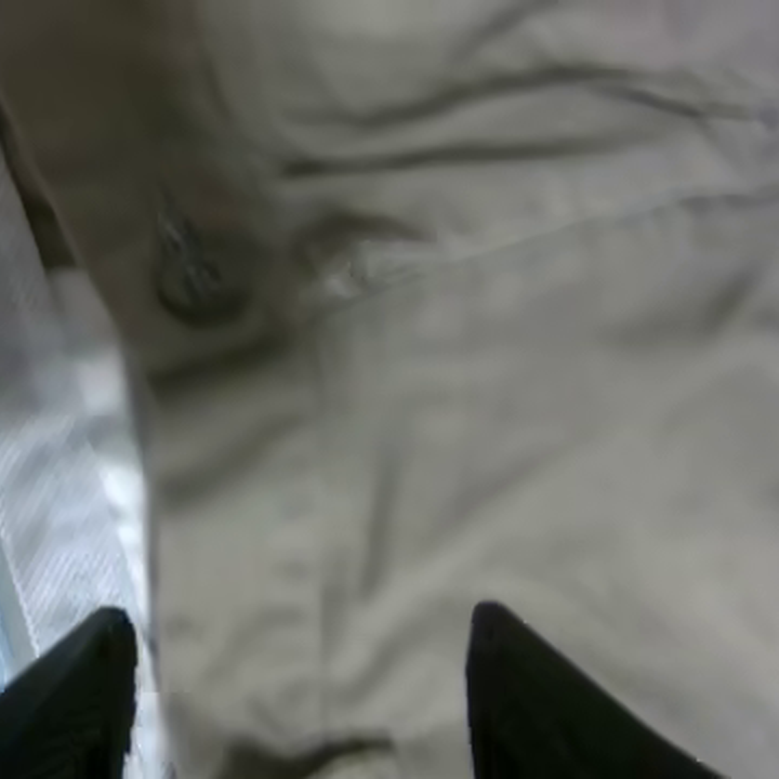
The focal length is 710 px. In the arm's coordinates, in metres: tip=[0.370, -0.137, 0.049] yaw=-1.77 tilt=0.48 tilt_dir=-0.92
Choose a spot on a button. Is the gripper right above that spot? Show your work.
Button: pixel (202, 275)
Where the gripper would land: (195, 524)
Offset right in the image ≈ 0.001 m
Offset up in the image ≈ 0.051 m
Image right, in the arm's axes = (cos(yaw), sin(yaw)) = (cos(-1.77), sin(-1.77)) = (-0.198, -0.980)
Image up, in the arm's axes = (-sin(yaw), cos(yaw)) = (0.980, -0.198)
Move = offset right × image right + offset up × image up = 0.001 × (-0.198, -0.980) + 0.051 × (0.980, -0.198) = (0.050, -0.011) m
New position = tip + move = (0.370, -0.137) + (0.050, -0.011) = (0.420, -0.148) m
Length of the move = √(0.050² + (-0.011)²) = 0.051 m
Lined up (within 0.02 m)? 0.051 ≥ 0.02, so no
